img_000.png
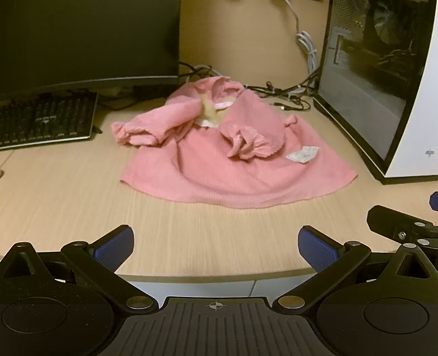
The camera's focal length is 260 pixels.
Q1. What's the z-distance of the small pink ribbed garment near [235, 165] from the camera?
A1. 15.6 inches.

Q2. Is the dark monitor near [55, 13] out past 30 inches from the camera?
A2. No.

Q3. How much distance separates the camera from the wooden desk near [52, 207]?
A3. 12.3 inches.

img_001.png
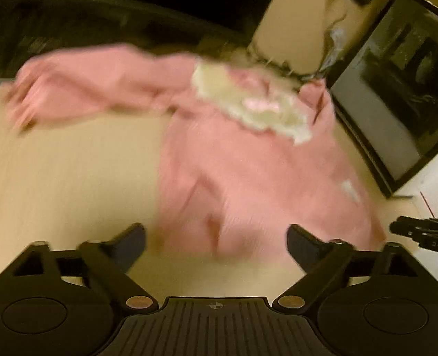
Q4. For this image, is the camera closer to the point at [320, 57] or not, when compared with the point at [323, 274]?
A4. No.

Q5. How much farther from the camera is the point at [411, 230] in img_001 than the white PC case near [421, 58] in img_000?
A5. 3.0 inches.

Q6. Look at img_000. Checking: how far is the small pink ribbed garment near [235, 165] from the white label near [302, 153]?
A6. 5.2 inches.

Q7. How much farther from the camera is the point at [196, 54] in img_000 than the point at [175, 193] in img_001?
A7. 15.3 inches.

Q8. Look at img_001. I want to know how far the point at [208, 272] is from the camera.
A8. 8.2 inches.

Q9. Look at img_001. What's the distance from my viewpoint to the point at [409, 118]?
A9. 17.1 inches.

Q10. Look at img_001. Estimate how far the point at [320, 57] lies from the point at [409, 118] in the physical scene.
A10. 12.2 inches.

